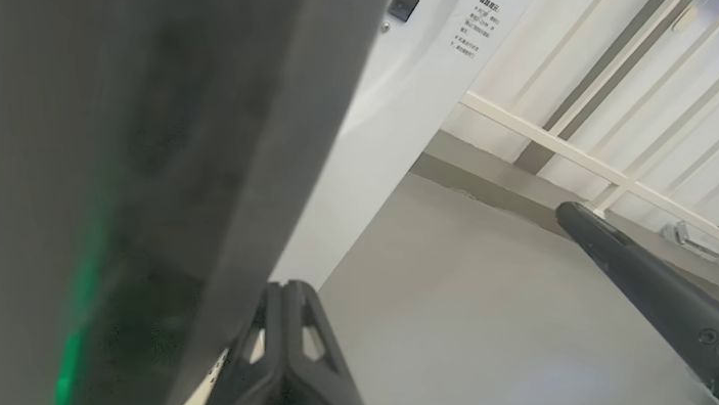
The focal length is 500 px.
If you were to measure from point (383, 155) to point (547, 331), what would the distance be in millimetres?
890

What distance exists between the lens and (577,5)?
5.128 ft

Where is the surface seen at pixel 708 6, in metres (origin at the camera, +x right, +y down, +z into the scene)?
(1.011, -0.567, 1.653)

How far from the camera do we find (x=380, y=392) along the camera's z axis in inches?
30.17

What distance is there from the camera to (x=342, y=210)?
55.2 cm

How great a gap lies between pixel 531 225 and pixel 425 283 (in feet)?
2.59

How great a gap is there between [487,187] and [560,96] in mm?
401

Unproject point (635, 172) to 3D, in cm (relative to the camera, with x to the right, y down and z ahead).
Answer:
(97.8, -9.9, 196.1)

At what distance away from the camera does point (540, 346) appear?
1.15 metres

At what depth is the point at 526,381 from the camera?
100.7 cm

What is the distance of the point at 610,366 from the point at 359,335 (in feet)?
2.43

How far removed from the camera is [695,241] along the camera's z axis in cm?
226.9

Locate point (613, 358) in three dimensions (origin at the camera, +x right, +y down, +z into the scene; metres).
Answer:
(0.620, 0.388, 1.295)

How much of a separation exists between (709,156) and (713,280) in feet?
1.62

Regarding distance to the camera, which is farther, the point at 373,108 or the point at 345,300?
the point at 345,300

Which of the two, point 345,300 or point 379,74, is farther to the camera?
point 345,300

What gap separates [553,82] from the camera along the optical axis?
1703mm

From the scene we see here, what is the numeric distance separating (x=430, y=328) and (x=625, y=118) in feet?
4.09

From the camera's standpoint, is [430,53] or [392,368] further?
[392,368]

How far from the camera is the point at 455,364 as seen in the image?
0.93m

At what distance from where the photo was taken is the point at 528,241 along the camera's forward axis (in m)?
1.62
